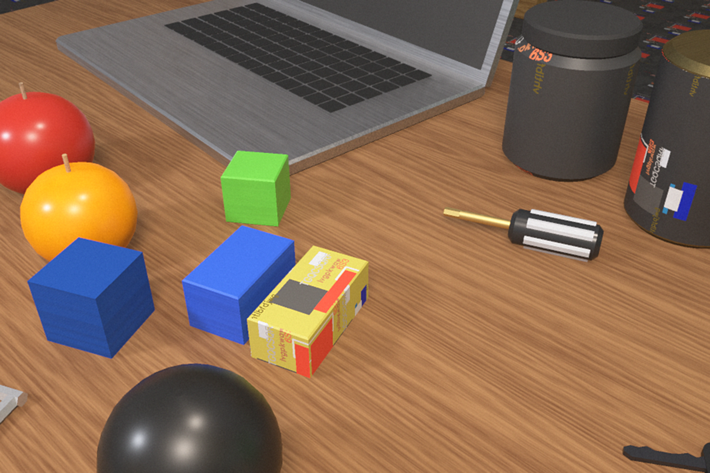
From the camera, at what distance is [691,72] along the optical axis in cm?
37.5

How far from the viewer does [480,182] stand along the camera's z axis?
489 mm

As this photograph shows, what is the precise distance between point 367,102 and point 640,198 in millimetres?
227

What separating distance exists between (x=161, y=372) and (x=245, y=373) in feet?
0.29

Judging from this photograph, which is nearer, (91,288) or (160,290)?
(91,288)

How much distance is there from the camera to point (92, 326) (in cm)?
34.2

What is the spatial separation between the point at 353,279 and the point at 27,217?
0.582 ft

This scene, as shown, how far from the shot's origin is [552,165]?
477mm

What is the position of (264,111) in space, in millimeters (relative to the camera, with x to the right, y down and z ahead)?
(-70, -96, 552)

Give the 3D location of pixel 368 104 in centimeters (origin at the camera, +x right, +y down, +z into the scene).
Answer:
(1.1, -10.4, 56.3)

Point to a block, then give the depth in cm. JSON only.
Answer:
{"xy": [256, 188], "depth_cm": 43.0}

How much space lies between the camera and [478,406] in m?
0.33

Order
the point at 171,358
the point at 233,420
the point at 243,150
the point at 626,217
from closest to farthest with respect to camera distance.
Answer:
the point at 233,420
the point at 171,358
the point at 626,217
the point at 243,150

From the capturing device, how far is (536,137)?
0.47 m

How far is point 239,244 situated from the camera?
0.38 m

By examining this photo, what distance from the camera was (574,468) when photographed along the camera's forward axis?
29.9cm

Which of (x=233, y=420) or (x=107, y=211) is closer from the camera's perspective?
(x=233, y=420)

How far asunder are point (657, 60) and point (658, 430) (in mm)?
2270

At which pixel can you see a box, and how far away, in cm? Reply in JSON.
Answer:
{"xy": [308, 310], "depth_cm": 34.1}
